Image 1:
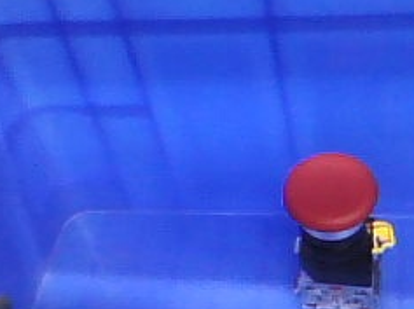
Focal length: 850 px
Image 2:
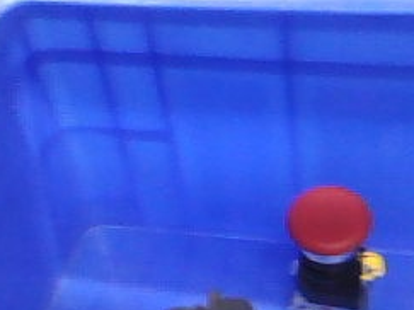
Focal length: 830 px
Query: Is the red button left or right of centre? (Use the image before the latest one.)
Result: right
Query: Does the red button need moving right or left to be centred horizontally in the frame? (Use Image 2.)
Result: left
